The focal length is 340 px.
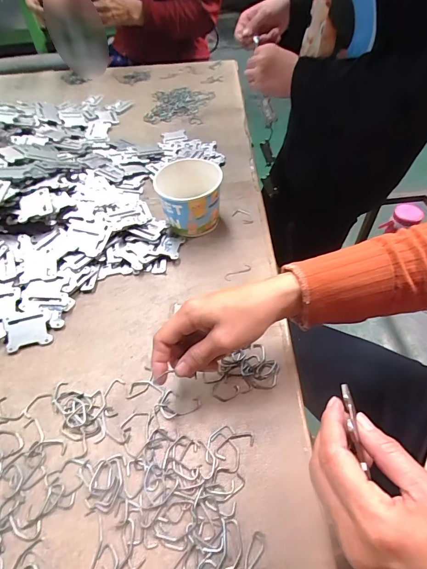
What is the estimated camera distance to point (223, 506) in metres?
0.284

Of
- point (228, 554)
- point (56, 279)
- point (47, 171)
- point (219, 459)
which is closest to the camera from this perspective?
point (228, 554)

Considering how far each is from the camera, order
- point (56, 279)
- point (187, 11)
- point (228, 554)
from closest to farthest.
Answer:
point (228, 554), point (56, 279), point (187, 11)

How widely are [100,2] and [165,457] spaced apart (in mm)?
960

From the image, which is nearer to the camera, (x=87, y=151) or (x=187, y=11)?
(x=87, y=151)

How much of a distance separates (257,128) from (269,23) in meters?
0.164

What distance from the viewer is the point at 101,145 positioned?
0.644 meters

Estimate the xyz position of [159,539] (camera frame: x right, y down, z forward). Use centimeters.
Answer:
(-4.4, 20.6, 27.2)

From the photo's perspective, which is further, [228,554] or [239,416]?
[239,416]

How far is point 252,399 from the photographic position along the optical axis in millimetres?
341

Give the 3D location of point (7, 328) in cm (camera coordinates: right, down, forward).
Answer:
(-24.0, 5.2, 39.3)

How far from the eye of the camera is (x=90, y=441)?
322 mm

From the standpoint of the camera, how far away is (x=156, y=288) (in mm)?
437

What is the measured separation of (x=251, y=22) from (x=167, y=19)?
0.436 m

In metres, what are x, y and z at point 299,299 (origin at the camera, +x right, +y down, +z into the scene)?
(0.072, 0.012, 0.281)

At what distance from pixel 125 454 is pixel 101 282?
0.217 metres

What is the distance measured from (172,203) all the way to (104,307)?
0.523 ft

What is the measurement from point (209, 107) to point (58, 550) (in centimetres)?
77.7

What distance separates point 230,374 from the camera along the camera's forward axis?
0.357 meters

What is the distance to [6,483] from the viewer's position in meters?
0.303

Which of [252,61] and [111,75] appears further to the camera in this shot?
[111,75]

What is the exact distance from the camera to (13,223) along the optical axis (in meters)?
0.440

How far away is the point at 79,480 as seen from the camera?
0.301 m
